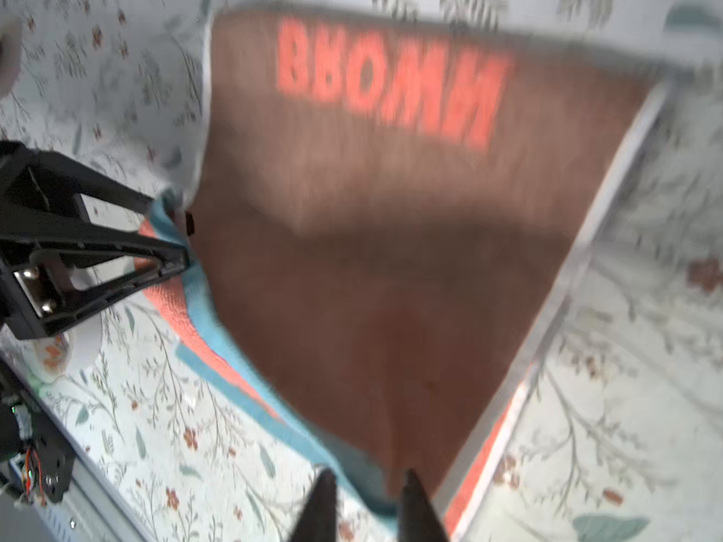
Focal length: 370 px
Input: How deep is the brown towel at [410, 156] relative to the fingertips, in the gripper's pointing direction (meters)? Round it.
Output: 0.15
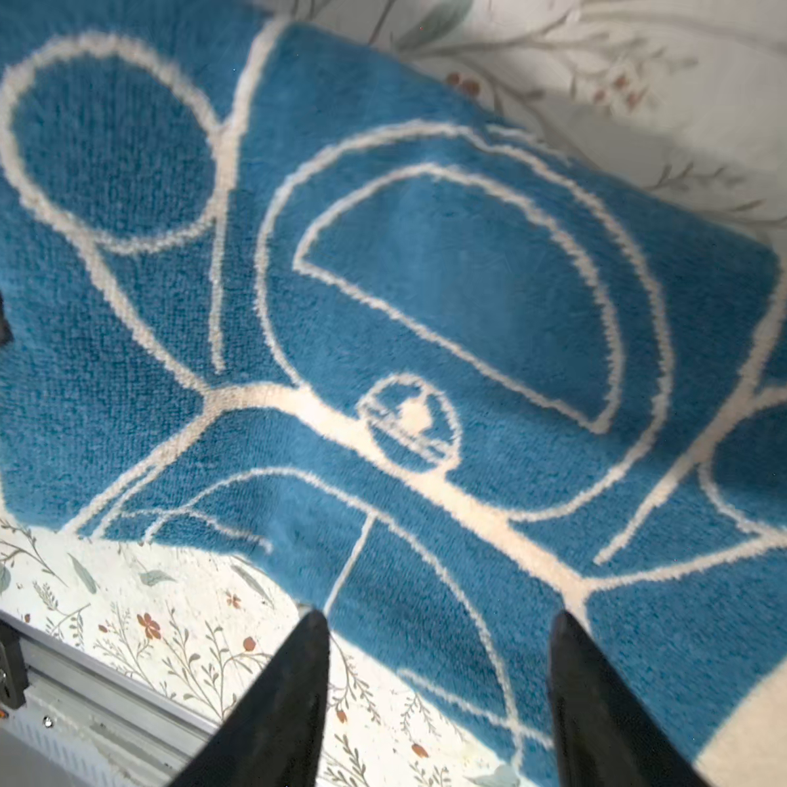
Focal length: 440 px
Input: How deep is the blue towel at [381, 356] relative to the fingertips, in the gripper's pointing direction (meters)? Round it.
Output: 0.06
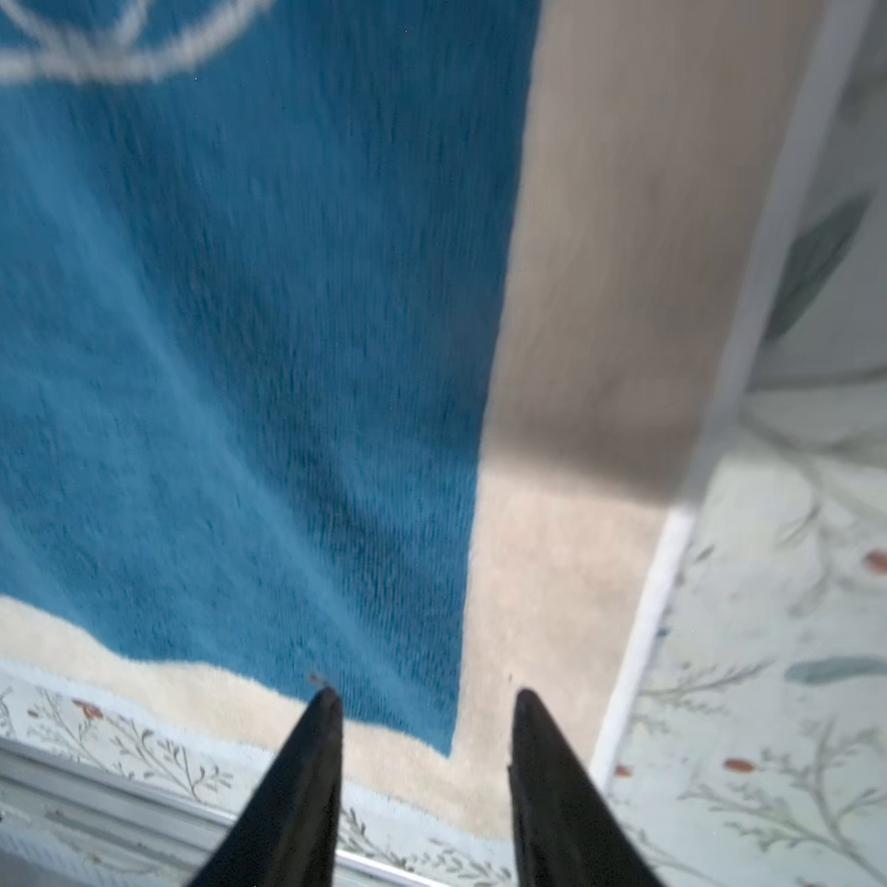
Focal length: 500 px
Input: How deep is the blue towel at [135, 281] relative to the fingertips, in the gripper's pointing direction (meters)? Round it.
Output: 0.07
